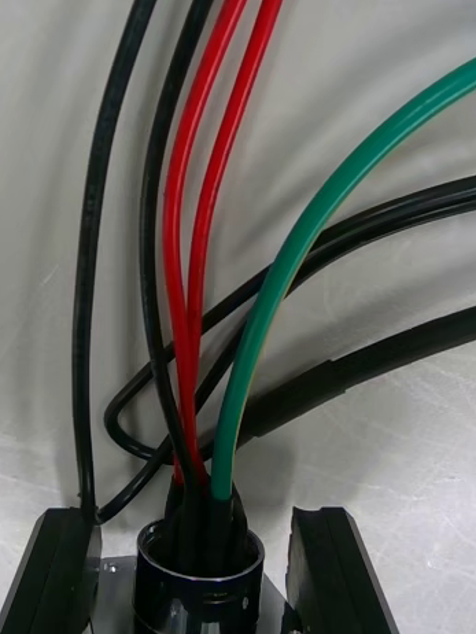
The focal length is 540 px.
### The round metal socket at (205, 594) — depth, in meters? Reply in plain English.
The round metal socket at (205, 594) has a depth from the camera of 0.087 m.

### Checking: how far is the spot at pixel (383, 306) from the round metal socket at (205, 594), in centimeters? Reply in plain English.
Straight-line distance, the spot at pixel (383, 306) to the round metal socket at (205, 594): 5.3 cm.

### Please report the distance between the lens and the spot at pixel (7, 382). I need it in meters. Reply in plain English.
The distance from the camera to the spot at pixel (7, 382) is 0.085 m.

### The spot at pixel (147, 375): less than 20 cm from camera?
Yes

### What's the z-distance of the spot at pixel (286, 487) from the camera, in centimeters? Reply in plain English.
Looking through the camera, the spot at pixel (286, 487) is about 10.6 cm away.

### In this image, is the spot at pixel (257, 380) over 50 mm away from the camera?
Yes

